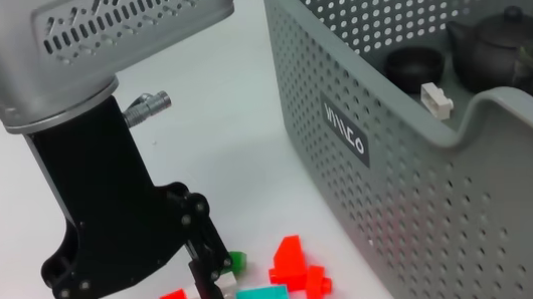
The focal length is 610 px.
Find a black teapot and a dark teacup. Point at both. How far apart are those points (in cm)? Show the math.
Black teapot: at (496, 52), depth: about 47.1 cm
Dark teacup: at (410, 64), depth: about 52.4 cm
Offset in the image plane: about 4.9 cm
Depth offset = 52.4 - 47.1 = 5.3 cm
Straight-line distance = sqrt(offset in the image plane^2 + depth offset^2) = sqrt(4.9^2 + 5.3^2) = 7.2 cm
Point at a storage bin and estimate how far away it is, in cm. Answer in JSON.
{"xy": [345, 137], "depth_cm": 33.9}
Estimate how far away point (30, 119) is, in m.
0.25
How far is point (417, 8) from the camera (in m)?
0.52
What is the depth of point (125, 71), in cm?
64.2
